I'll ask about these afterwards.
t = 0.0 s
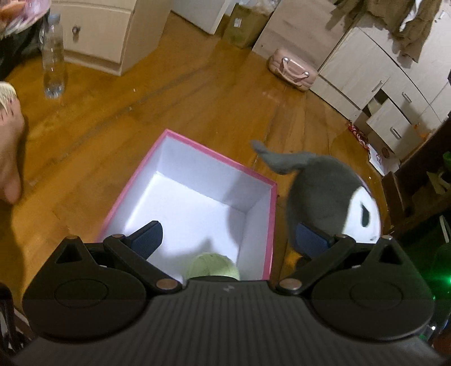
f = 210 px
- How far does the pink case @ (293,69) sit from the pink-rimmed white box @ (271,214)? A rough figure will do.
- 95 centimeters
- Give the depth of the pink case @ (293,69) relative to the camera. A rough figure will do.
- 98 centimeters
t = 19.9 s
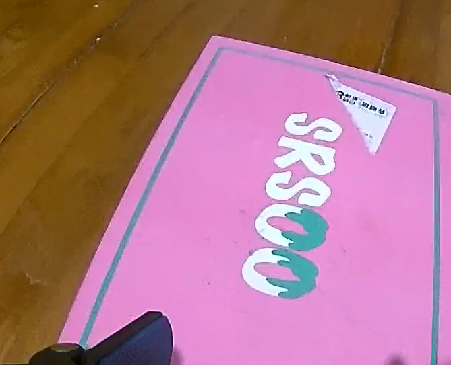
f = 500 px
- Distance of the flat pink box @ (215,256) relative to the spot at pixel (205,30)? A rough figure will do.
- 40 centimeters
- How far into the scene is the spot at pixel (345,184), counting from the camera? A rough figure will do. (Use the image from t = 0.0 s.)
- 19 centimeters
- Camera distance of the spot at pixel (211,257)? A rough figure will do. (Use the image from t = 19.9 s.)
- 26 centimeters
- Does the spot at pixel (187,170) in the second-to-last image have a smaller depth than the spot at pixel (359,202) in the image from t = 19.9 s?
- Nope
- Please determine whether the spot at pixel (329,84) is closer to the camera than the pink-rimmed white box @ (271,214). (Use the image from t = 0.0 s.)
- Nope
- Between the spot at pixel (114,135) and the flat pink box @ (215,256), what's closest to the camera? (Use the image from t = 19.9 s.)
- The flat pink box @ (215,256)
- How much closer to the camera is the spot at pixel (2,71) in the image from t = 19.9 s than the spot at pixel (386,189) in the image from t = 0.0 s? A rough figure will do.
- 28 centimeters
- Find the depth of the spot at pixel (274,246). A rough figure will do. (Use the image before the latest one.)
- 40 centimeters
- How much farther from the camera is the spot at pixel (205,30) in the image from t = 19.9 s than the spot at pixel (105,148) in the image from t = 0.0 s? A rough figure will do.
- 24 centimeters
